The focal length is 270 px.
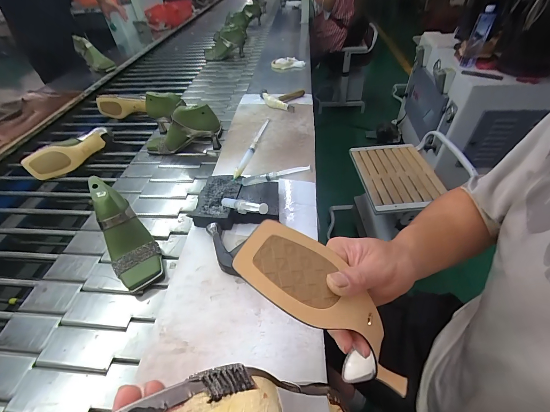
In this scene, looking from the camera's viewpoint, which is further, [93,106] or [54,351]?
[93,106]

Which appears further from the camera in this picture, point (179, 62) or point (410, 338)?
point (179, 62)

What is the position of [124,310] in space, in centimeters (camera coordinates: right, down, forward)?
(-26.8, 18.5, 47.2)

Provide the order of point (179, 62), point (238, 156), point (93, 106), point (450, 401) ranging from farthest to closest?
point (179, 62) → point (93, 106) → point (238, 156) → point (450, 401)

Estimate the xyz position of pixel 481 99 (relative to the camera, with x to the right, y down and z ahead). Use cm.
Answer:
(90.9, -46.9, 117.2)

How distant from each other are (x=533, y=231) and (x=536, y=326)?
83 millimetres

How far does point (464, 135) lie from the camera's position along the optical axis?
123.7 centimetres

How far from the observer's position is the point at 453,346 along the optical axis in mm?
356

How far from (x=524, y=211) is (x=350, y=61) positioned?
2077mm

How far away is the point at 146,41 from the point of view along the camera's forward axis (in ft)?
6.60

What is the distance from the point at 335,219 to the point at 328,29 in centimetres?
138.0

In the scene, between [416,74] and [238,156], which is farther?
[416,74]

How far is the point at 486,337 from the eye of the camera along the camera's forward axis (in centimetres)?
26.6

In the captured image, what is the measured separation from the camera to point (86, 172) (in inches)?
31.67

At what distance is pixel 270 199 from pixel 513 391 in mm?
408

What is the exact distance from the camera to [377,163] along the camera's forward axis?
1.07m

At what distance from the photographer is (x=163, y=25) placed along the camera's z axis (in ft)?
6.78

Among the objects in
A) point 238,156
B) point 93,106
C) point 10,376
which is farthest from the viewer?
point 93,106

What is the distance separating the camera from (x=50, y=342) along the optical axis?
0.44 metres

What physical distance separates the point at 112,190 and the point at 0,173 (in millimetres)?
572

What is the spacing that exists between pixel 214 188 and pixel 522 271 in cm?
48.6

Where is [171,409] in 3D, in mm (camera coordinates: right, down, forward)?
(-63, 124, 161)

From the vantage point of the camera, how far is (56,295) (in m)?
0.50
